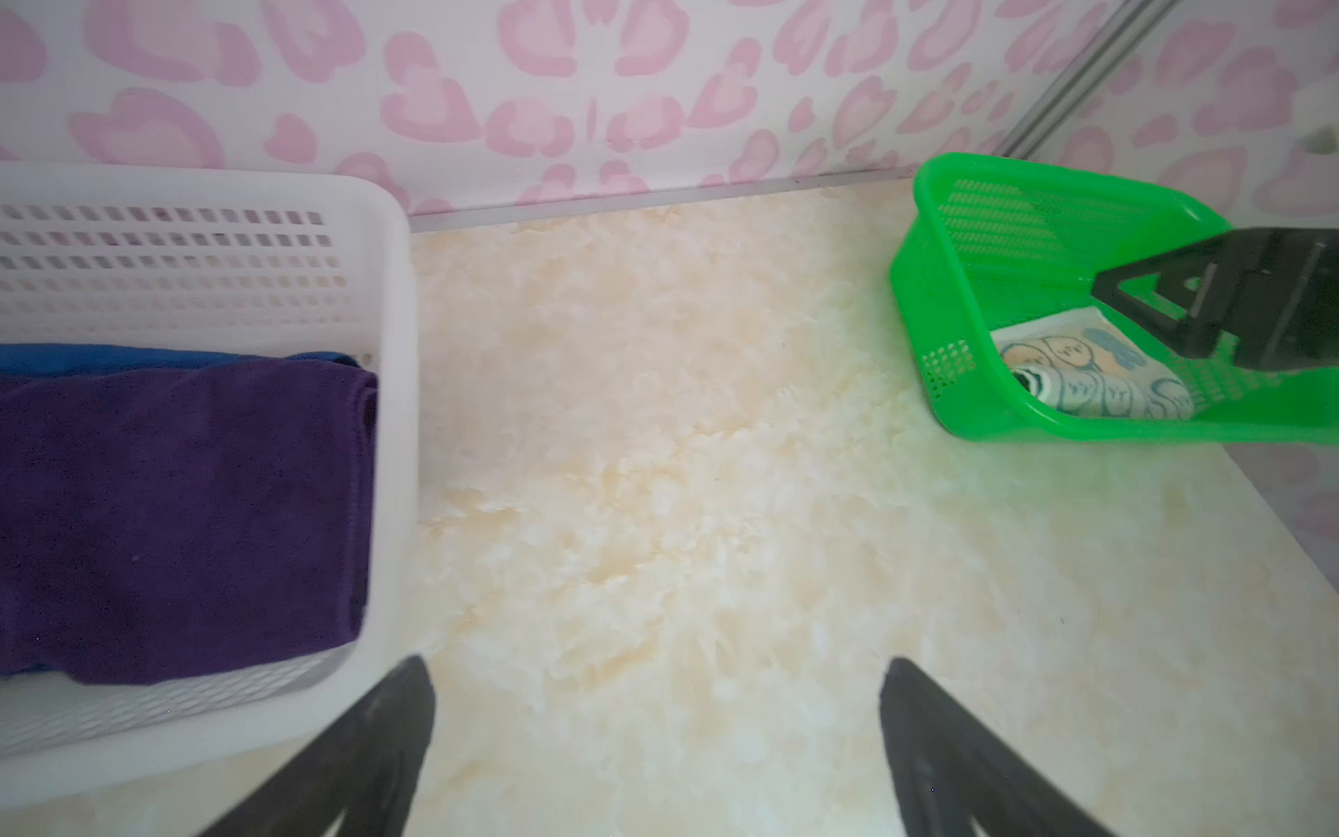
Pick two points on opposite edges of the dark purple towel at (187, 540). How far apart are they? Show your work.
Physical size ≈ 15.6 cm
Edges: (187, 370), (187, 676)
Size in the image = 676 - 370 = 306 px
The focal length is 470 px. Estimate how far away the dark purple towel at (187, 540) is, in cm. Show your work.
Depth = focal length × physical size / size in the image = 470 × 15.6 / 306 = 24.0 cm
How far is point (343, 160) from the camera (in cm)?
36.5
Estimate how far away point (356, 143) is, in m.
0.358
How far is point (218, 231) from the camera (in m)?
0.278
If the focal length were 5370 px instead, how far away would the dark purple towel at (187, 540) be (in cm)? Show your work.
Depth = focal length × physical size / size in the image = 5370 × 15.6 / 306 = 273.8 cm
